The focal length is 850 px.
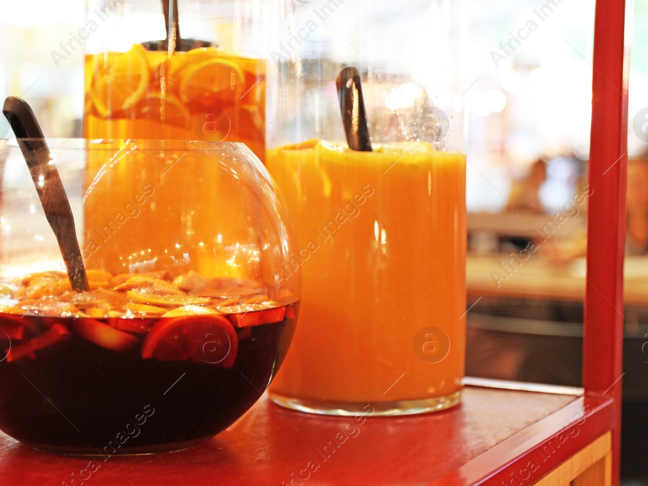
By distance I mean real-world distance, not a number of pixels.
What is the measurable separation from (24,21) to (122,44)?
5735mm

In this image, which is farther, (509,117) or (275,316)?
(509,117)

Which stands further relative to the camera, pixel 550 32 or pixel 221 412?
pixel 550 32

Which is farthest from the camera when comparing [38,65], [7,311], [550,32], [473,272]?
[550,32]

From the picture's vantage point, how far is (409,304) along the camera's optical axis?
64 centimetres

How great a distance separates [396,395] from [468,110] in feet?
0.81

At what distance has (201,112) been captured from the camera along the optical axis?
0.64 meters

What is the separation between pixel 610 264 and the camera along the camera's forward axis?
0.69m

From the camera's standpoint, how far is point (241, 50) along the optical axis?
67 cm

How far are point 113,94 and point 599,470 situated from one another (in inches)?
18.5

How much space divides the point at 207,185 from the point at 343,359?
0.19m

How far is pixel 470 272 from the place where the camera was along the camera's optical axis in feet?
10.7

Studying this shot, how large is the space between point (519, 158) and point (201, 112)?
7.64 meters

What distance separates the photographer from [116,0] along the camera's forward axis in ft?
2.16

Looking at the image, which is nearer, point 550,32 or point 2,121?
point 2,121

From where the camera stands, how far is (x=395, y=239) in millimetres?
636

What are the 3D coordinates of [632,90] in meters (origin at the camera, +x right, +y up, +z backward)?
(2.48, 1.22, -6.83)

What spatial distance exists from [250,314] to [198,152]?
0.10m

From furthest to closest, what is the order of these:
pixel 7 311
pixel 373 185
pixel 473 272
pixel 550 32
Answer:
pixel 550 32
pixel 473 272
pixel 373 185
pixel 7 311

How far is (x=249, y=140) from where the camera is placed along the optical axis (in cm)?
68

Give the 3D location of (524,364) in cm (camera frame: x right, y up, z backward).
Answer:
(49, -30, -207)

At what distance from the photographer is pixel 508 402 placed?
0.68 meters

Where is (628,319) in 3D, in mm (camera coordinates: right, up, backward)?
(872, -220, -2442)
